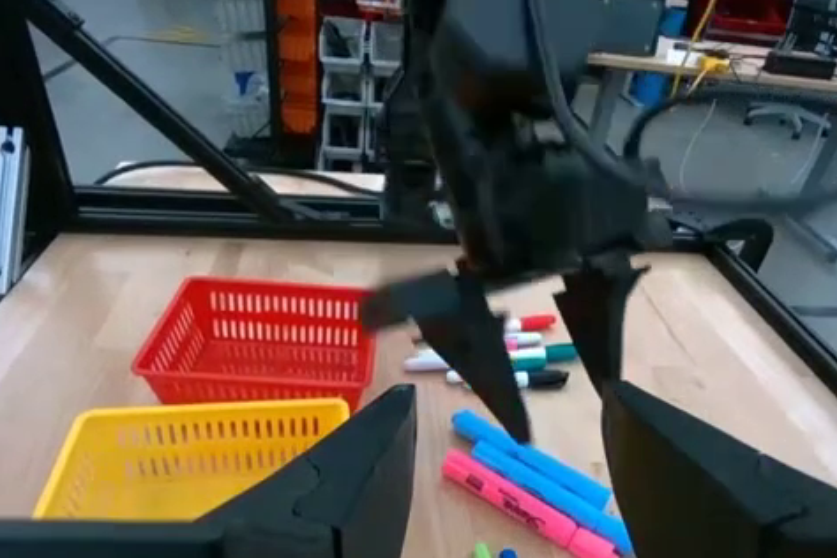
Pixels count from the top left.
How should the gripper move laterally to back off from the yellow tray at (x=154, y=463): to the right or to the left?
right
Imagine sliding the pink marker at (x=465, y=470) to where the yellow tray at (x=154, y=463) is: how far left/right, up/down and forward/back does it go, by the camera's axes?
192 mm to the left; 11 mm up; 25 mm back
